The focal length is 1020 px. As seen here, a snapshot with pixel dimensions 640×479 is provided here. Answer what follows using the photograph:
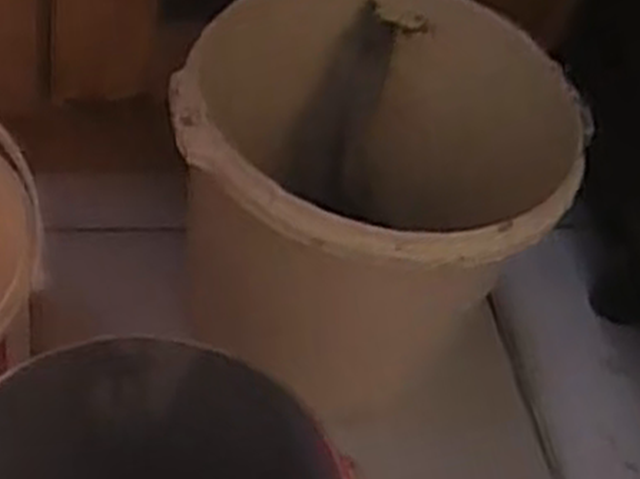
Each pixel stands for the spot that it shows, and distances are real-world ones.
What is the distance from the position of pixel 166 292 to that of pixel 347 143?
16.0cm

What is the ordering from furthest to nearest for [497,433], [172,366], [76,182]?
[76,182]
[497,433]
[172,366]

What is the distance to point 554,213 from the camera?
523 mm

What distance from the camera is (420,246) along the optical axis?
497 mm

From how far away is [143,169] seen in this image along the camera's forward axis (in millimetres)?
718

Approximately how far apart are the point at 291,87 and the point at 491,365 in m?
0.207

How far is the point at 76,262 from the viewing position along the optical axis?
69.3 cm

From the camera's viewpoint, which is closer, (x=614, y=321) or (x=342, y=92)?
(x=342, y=92)

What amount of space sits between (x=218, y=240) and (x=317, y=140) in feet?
0.304

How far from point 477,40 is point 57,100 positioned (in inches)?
10.24

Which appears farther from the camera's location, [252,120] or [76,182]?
[76,182]

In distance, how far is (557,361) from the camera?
0.738 meters

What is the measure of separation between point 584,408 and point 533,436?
0.102 metres

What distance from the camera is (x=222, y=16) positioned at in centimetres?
58.4

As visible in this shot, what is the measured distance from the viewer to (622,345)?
0.724 meters

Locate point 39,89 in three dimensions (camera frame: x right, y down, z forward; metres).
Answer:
(-0.179, -0.097, 0.638)

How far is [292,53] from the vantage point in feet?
2.060

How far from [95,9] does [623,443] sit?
43.9 centimetres

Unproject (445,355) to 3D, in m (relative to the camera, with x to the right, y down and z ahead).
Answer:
(0.074, 0.070, 0.628)

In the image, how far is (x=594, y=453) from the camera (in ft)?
2.309

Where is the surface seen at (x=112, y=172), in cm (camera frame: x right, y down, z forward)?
(-14.7, -4.8, 71.2)

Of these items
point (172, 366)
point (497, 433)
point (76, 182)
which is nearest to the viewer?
point (172, 366)

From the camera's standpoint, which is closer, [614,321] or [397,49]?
[397,49]
